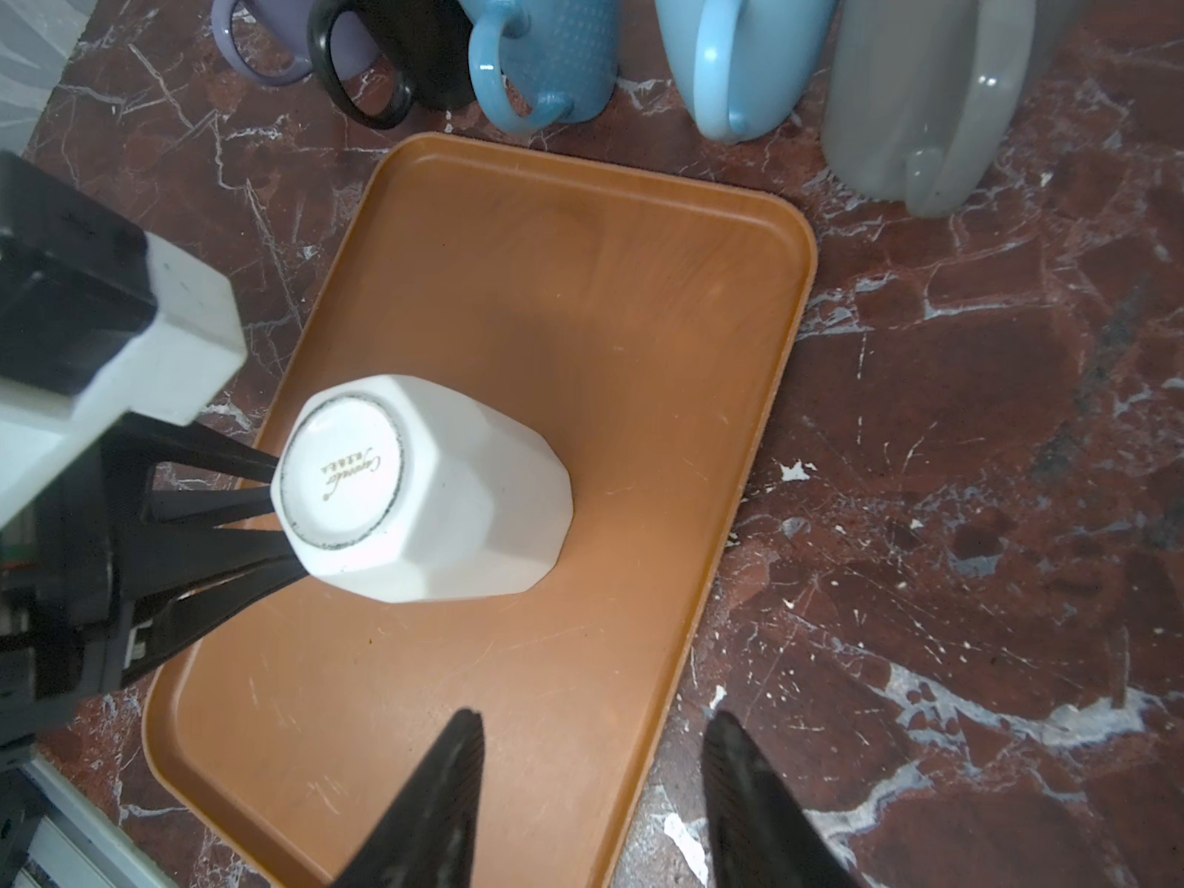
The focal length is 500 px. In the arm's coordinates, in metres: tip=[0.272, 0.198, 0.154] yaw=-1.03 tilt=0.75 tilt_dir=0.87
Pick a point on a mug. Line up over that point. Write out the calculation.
Mug: pixel (424, 493)
Spot straight below the gripper: (671, 642)
Offset right in the image ≈ -0.058 m
Offset up in the image ≈ 0.050 m
Image right, in the arm's axes = (cos(yaw), sin(yaw)) = (cos(-1.03), sin(-1.03)) = (0.515, -0.857)
Image up, in the arm's axes = (-sin(yaw), cos(yaw)) = (0.857, 0.515)
Move = offset right · image right + offset up · image up = -0.058 · (0.515, -0.857) + 0.050 · (0.857, 0.515) = (0.013, 0.075) m
New position = tip + move = (0.272, 0.198) + (0.013, 0.075) = (0.285, 0.273) m
Distance to move = √(0.013² + 0.075²) = 0.076 m
Lined up before moving (within 0.02 m)? 0.076 ≥ 0.02, so no
